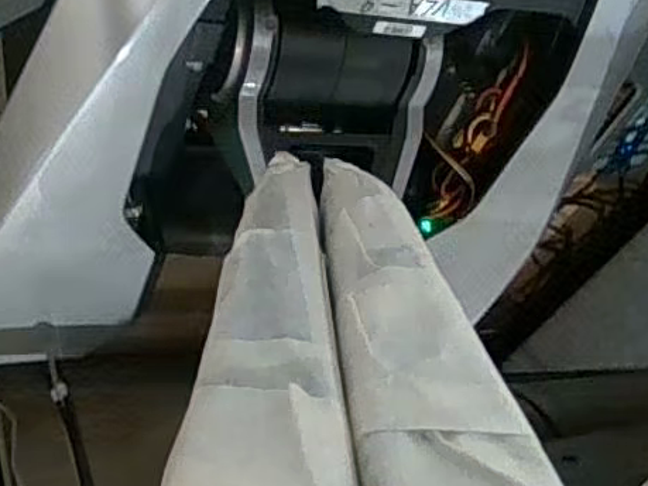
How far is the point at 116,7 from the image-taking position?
570mm

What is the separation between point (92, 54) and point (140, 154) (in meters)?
0.107

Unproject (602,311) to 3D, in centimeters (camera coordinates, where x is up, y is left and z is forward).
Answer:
(-9.6, -38.5, 132.4)

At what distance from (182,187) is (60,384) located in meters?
0.265

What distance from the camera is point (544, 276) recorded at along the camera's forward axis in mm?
1407

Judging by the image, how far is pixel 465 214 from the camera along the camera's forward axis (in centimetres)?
85.7

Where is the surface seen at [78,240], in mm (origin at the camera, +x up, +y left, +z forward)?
(2, 203, 737)

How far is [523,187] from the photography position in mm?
847

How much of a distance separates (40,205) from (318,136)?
0.231 metres

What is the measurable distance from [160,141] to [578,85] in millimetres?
336

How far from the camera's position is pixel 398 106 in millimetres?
769

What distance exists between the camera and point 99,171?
67.3 cm

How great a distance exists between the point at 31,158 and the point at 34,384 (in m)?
0.328

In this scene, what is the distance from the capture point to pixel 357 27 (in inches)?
25.74

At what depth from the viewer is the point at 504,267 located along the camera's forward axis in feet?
3.084

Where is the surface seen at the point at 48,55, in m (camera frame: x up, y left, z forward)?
(0.124, 0.183, 0.591)

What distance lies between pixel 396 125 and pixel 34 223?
0.305 metres

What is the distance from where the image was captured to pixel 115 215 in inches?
28.52
